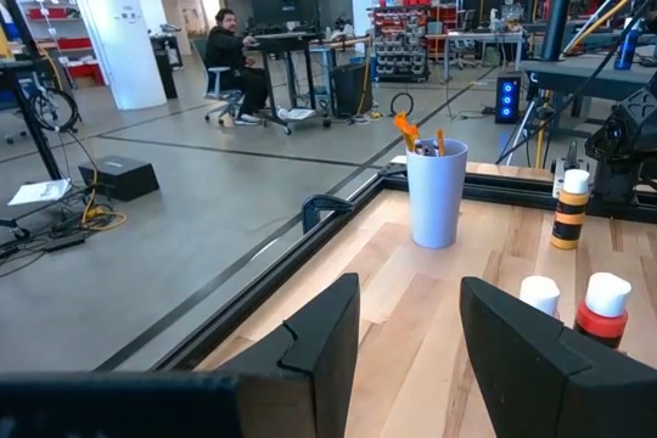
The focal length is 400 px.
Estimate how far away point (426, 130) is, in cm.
385.8
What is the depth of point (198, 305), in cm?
175.0
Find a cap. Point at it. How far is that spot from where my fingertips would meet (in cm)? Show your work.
Where the fingertips would meet: pixel (411, 291), depth ≈ 11.0 cm
Cap: pixel (607, 286), depth ≈ 28.2 cm
Forward = object depth - fingertip depth = 28.2 - 11.0 = 17.2 cm
Right of the fingertips ≈ 15.8 cm
Down from the fingertips ≈ 2.7 cm
Total distance = √(forward² + right² + down²) = √(17.2² + 15.8² + 2.7²) = 23.5 cm
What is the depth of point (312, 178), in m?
3.038
